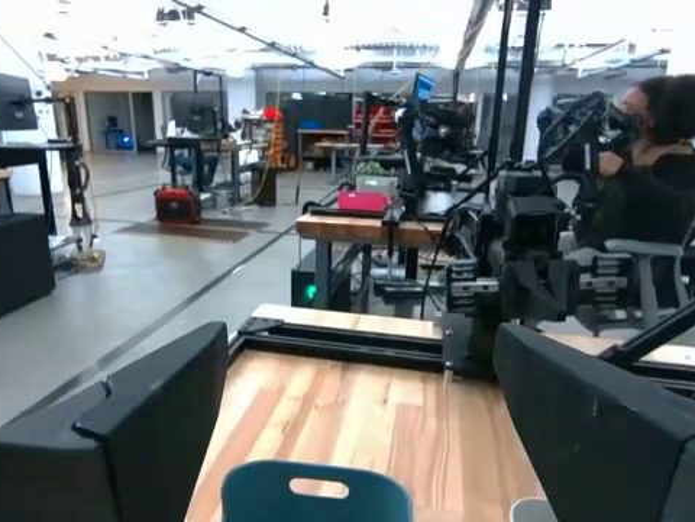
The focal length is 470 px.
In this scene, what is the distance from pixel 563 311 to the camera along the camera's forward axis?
0.483 meters

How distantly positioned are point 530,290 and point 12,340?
298.6 centimetres

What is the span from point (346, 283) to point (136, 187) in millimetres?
4291

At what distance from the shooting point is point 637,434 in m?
0.066

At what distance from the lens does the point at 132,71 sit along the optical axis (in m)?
5.182

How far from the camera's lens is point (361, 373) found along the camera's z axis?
0.682m

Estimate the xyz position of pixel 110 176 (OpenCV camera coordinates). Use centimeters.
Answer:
(-289.4, -103.6, 559.9)

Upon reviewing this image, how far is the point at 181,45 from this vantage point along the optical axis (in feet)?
16.839

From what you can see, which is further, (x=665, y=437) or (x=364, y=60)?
(x=364, y=60)

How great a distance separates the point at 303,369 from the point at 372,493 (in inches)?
13.16

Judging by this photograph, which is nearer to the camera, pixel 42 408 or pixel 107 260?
pixel 42 408

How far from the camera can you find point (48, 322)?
2818 mm

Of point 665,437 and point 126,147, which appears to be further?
point 126,147

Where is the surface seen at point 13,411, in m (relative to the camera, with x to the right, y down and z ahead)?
(-1.452, 0.652, 1.957)

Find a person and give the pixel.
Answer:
[656,145]

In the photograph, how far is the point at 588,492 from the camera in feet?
0.251

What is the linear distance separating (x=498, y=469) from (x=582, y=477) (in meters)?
0.474

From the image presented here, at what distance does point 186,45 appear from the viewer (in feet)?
16.840
